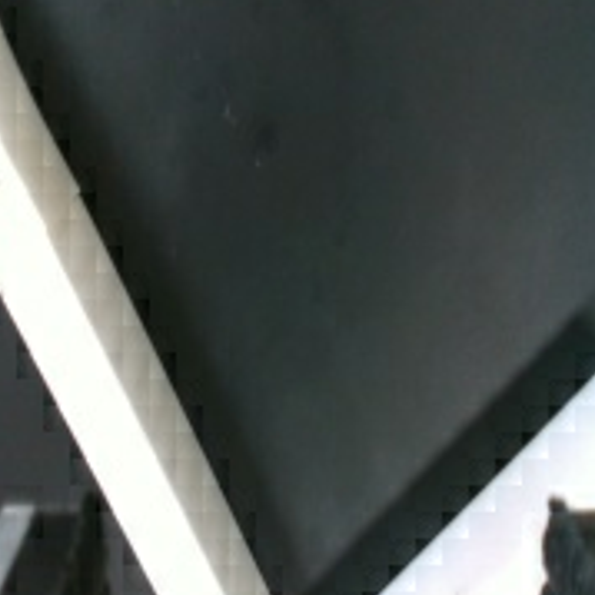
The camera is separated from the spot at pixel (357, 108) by 19 cm.
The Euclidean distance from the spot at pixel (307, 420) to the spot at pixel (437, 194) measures 7 cm.
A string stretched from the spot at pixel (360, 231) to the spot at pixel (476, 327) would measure 5 cm.
